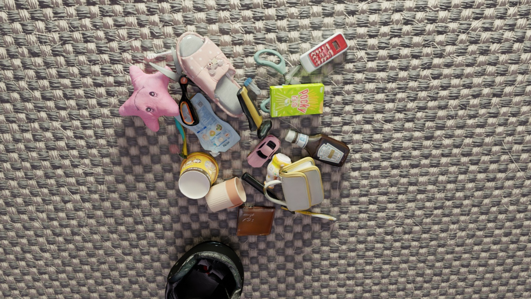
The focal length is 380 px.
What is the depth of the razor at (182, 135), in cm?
114.2
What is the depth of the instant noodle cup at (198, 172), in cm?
114.7
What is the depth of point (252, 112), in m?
1.05
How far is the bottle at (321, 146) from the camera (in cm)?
115.1
